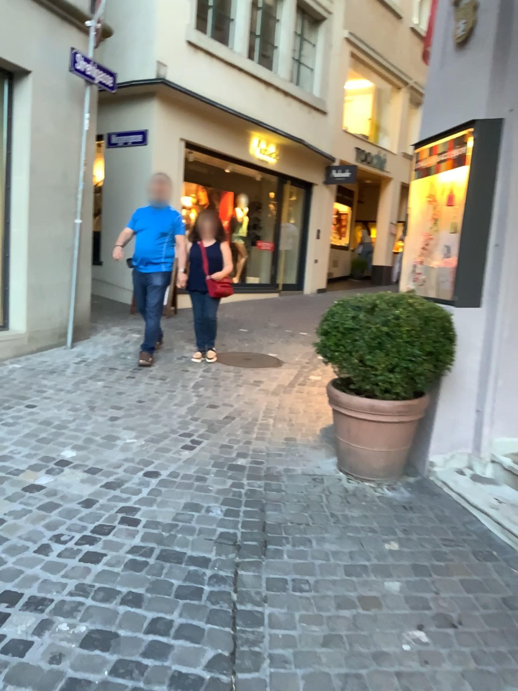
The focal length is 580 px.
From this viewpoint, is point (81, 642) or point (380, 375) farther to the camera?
point (380, 375)

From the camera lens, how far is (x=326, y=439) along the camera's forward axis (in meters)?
3.73

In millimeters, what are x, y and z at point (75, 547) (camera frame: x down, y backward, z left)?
(824, -2271, 716)

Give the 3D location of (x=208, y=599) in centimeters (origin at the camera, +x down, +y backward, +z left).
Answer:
(92, -203, 18)

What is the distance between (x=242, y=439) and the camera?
363cm

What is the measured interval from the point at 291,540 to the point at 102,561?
0.78 m

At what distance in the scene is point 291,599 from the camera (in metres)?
2.07

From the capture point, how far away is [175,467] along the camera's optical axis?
10.3ft

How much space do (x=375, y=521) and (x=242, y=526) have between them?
626mm

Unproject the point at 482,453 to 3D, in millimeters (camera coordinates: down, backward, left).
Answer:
(630, -3154, -1226)

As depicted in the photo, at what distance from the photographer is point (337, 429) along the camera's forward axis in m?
3.05

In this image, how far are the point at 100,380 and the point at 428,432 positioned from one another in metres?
2.72

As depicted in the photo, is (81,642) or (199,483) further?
(199,483)

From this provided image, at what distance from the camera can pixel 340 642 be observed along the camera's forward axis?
1857 mm

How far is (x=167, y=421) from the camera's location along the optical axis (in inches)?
153

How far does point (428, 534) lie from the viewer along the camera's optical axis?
8.52 ft

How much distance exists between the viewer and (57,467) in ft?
9.92

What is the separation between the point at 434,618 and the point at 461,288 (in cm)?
180

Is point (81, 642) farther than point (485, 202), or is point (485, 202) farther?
point (485, 202)

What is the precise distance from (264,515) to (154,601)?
791 millimetres

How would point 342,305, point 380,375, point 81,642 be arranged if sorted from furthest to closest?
point 342,305 > point 380,375 > point 81,642

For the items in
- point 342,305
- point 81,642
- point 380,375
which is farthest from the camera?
point 342,305

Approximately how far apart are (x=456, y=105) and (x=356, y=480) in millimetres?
2119
